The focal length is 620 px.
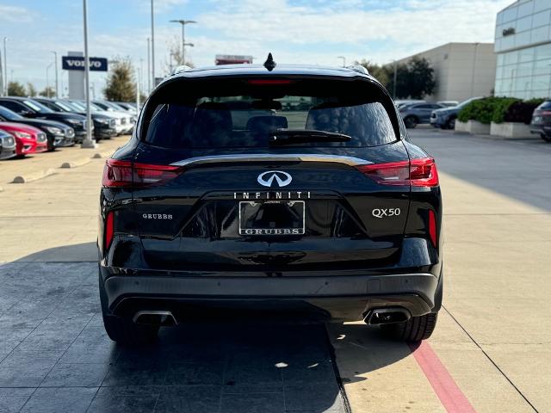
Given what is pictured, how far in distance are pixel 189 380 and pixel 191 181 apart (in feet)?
4.10

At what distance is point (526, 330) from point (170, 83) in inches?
120

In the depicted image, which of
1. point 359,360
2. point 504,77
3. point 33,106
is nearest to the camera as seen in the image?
point 359,360

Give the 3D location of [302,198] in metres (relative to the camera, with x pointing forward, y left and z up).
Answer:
(3.19, -0.14, 0.04)

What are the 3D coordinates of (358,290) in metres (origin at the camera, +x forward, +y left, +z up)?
(3.23, -0.43, -0.44)

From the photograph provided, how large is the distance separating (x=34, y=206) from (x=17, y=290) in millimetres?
4673

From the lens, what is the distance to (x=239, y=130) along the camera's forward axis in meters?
3.43

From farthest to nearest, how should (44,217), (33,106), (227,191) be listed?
(33,106) > (44,217) > (227,191)

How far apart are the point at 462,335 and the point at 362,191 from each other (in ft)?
5.76

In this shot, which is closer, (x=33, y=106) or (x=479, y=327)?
(x=479, y=327)

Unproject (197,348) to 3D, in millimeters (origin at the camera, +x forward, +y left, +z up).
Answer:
(4195, 528, -960)

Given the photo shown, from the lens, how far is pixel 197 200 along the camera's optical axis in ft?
10.5

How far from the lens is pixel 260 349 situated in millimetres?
4160

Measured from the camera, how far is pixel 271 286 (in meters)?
3.19

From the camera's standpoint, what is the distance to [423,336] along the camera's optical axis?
165 inches

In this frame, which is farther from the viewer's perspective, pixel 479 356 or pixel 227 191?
pixel 479 356

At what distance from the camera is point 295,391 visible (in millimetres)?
3523

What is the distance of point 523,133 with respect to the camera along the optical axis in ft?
88.9

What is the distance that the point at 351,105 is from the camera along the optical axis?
3613 mm

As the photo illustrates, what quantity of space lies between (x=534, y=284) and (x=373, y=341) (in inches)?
84.9

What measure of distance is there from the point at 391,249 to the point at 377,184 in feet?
1.16

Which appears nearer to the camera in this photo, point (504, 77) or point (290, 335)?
point (290, 335)

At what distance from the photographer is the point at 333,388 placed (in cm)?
357
